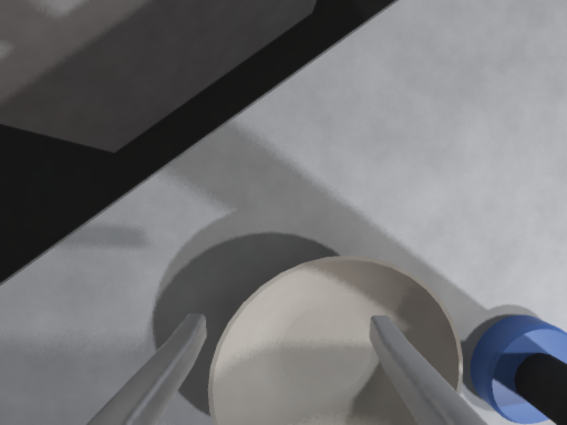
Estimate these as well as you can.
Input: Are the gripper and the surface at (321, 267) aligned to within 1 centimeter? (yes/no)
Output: No
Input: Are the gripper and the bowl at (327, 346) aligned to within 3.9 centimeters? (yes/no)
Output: No
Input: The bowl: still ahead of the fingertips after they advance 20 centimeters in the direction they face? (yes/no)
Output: No
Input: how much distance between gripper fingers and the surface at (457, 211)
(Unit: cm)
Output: Approximately 19.2 centimeters
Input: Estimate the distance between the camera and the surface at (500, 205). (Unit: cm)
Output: Approximately 24.1 centimeters
